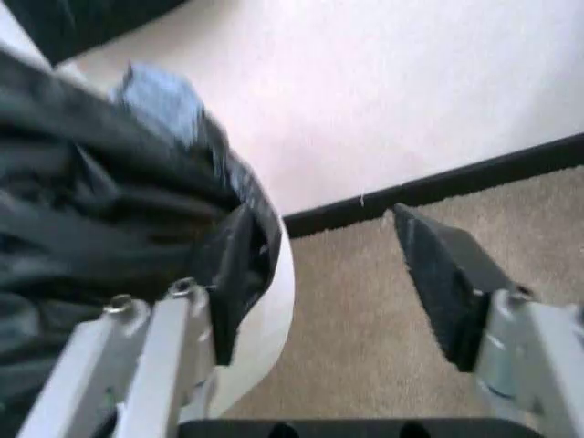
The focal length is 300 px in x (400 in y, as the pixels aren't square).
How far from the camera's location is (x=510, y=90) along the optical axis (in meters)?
0.453

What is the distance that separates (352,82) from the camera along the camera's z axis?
0.457 m

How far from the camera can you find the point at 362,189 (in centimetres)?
58.8

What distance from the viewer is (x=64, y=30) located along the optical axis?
397 mm

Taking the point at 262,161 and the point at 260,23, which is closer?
the point at 260,23

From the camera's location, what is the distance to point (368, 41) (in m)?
0.421

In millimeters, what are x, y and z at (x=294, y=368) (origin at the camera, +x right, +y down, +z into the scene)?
(10, 195, 519)

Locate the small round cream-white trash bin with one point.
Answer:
(270, 327)

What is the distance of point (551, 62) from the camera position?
42.5 centimetres

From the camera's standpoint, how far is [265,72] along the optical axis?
17.91 inches

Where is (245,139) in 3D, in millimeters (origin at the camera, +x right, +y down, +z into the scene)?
(-78, -108, 529)

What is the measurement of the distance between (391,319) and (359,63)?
0.318 m

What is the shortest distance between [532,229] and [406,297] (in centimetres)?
23.1

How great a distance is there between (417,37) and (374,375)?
38.6 centimetres

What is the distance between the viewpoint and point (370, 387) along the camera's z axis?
0.463m

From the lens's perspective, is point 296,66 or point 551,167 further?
point 551,167

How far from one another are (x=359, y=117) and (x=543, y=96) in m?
0.284
